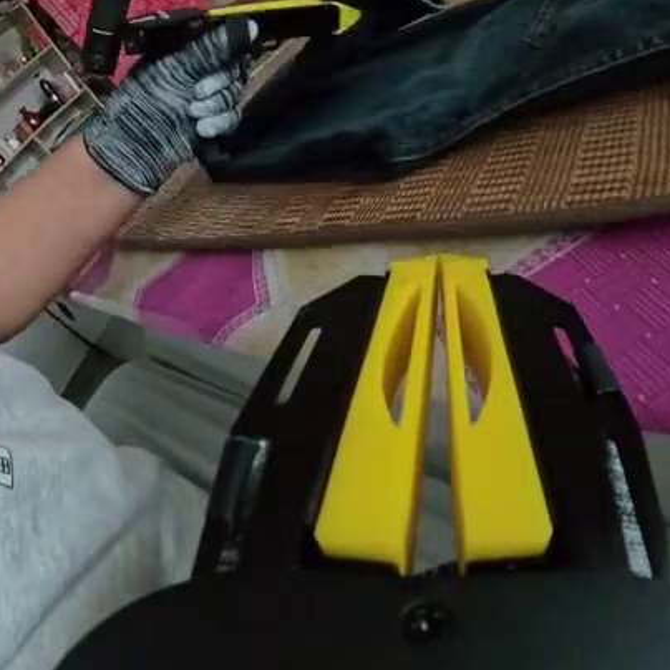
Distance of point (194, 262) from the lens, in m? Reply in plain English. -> The z-distance from the camera to point (194, 262) is 0.522 m.
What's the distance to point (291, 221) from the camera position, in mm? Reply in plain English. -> The distance from the camera to point (291, 221) is 410 mm.
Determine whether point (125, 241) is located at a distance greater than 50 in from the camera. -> nope
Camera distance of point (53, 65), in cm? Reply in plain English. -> The camera sees point (53, 65) at a depth of 305.3 cm.
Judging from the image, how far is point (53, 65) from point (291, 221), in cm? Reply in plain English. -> In the real scene, point (53, 65) and point (291, 221) are separated by 398.4 cm, point to point.
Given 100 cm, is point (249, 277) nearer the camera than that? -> yep
